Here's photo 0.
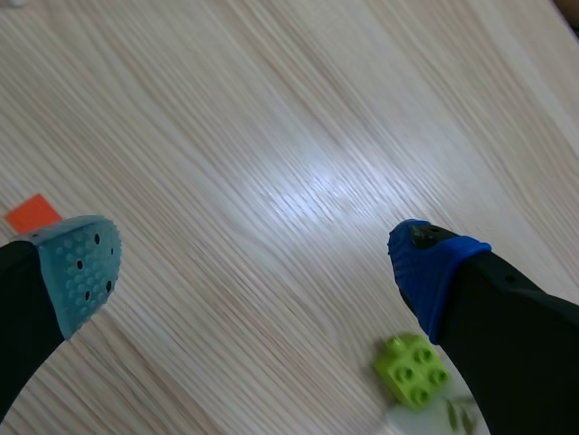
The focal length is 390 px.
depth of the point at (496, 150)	0.288 m.
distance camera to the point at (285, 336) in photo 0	0.228 m.
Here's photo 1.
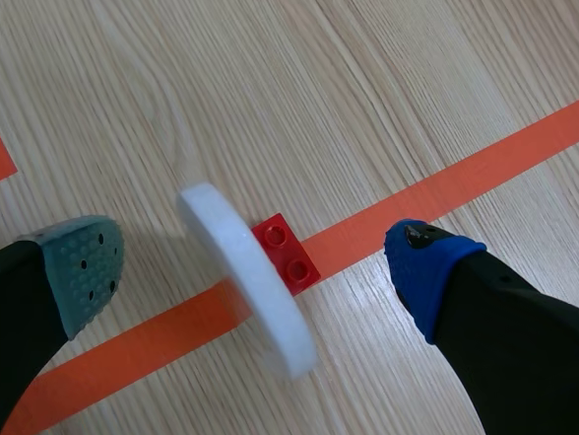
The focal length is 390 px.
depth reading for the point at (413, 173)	0.199 m.
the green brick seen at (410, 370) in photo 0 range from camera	0.224 m.
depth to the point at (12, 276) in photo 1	0.079 m.
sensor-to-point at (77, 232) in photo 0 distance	0.099 m.
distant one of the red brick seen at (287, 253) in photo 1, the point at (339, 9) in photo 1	The point at (339, 9) in photo 1.
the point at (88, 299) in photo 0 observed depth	0.106 m.
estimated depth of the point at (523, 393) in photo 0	0.072 m.
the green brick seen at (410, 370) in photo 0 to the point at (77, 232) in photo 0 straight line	0.197 m.
